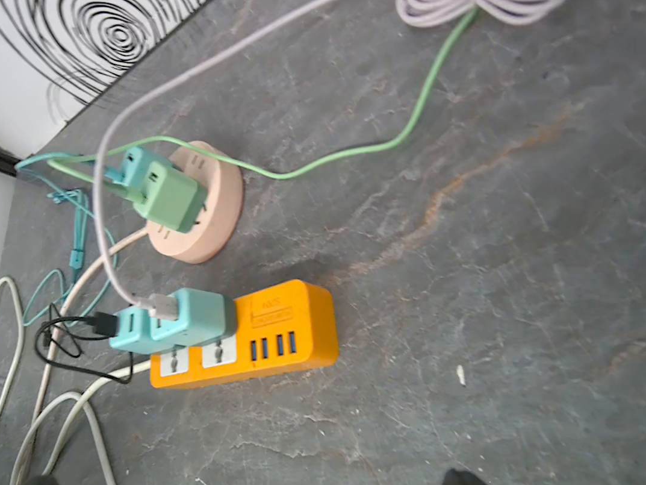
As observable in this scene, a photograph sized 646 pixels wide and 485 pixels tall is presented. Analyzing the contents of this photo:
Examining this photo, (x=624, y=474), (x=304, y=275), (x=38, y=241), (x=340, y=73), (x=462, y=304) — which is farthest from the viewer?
(x=38, y=241)

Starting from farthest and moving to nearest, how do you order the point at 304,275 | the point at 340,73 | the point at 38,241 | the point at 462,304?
the point at 38,241 → the point at 340,73 → the point at 304,275 → the point at 462,304

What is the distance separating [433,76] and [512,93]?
4.3cm

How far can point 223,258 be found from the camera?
1.112 ft

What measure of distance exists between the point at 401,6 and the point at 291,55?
0.334 feet

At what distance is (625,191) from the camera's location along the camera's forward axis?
8.30 inches

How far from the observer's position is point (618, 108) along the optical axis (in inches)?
8.71

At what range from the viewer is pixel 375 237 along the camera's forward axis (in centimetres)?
26.9

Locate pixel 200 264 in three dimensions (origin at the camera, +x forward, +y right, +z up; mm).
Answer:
(353, -113, -19)

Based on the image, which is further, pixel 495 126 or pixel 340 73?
pixel 340 73

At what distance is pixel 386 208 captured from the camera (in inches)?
10.63

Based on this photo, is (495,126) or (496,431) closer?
(496,431)

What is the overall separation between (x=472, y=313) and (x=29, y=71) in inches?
27.68

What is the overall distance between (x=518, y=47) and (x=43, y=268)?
616 mm

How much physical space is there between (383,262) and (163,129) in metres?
0.313

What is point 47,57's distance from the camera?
55.9cm

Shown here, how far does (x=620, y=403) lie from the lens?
19.1 centimetres

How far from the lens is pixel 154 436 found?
33.0cm

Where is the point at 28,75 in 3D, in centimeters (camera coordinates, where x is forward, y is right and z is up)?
(58.3, -46.9, 25.2)

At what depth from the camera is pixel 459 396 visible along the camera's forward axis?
0.725 feet

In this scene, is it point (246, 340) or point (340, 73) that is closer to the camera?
point (246, 340)

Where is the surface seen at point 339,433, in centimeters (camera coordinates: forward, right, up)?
(24.8, 0.8, -10.9)

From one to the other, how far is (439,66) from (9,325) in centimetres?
67.6
